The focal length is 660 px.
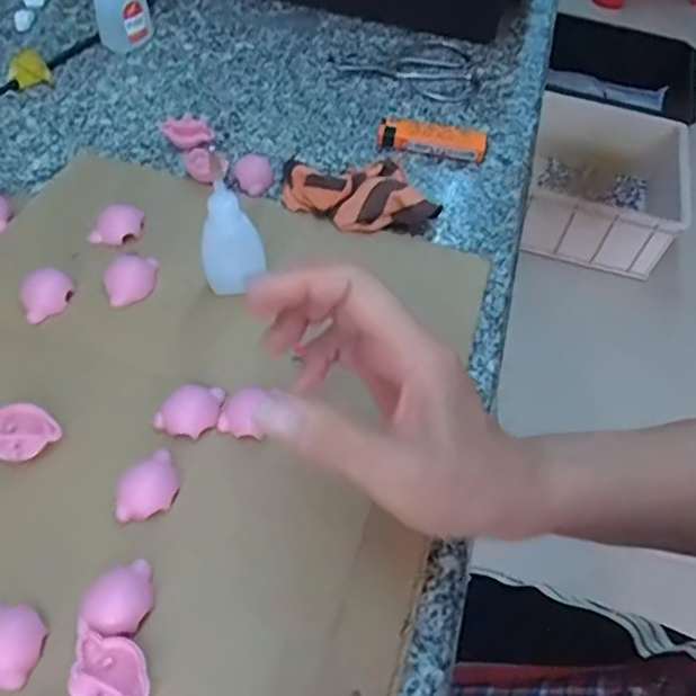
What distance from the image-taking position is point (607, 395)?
1615 millimetres

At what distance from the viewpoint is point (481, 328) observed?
1.306 ft

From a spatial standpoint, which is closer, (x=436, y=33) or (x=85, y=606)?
(x=85, y=606)

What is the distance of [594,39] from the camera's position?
1563 millimetres

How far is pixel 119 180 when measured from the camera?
44.1 centimetres

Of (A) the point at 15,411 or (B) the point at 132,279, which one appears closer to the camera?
(A) the point at 15,411

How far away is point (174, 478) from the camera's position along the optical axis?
319 mm

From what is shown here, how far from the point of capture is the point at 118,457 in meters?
0.329

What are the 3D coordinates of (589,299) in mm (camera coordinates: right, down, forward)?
(535, -108, 1454)

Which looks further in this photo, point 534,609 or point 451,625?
point 534,609

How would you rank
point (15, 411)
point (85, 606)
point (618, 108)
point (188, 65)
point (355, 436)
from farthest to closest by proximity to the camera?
point (618, 108) > point (188, 65) > point (15, 411) > point (85, 606) > point (355, 436)

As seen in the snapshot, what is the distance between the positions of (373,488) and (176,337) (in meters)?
0.176

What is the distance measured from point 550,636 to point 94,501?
1.024 feet

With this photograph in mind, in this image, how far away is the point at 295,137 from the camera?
1.589 ft

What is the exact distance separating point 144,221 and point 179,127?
0.305 feet

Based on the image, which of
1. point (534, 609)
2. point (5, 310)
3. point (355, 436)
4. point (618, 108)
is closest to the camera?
point (355, 436)

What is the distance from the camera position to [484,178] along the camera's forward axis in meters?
0.473

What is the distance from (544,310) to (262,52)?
43.39 inches

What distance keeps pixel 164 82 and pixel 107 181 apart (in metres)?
0.120

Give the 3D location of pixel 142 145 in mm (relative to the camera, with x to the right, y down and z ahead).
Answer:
(-146, -144, 467)

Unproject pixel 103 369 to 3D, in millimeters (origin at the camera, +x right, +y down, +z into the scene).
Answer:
(-133, 12, 358)

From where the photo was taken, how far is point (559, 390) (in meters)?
1.623

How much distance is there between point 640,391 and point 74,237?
1500 mm
